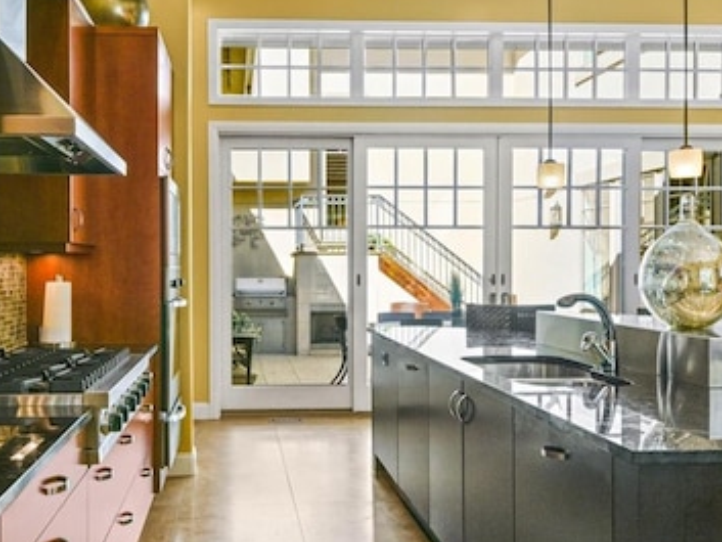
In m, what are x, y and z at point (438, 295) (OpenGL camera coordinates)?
(0.66, -0.22, -6.90)

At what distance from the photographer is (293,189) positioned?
6637 mm

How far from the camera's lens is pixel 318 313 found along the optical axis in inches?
265

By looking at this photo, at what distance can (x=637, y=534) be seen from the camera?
1.61 meters

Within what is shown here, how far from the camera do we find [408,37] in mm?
6777

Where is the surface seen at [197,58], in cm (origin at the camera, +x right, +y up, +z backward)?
(-137, 176, -641)

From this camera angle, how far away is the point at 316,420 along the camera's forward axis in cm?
634

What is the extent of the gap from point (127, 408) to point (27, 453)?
107 cm

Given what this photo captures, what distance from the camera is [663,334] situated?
2590 mm

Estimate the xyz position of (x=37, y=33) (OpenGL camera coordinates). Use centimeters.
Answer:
(-135, 99, -314)

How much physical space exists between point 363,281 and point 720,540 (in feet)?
16.9

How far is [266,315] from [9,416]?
4672 mm

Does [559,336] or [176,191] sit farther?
[176,191]

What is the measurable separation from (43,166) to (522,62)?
506 cm

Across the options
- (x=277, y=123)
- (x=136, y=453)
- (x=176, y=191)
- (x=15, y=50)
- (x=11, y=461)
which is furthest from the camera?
(x=277, y=123)

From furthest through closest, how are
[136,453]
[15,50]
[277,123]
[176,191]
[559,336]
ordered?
[277,123] → [176,191] → [559,336] → [136,453] → [15,50]

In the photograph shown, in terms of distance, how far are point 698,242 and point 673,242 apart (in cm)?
7

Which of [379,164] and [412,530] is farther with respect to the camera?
[379,164]

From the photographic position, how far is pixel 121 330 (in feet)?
12.3

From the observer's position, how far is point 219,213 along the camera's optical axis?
6.43 meters

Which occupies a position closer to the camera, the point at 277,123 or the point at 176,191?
the point at 176,191

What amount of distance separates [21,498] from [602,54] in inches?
263

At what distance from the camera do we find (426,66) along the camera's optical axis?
681 centimetres
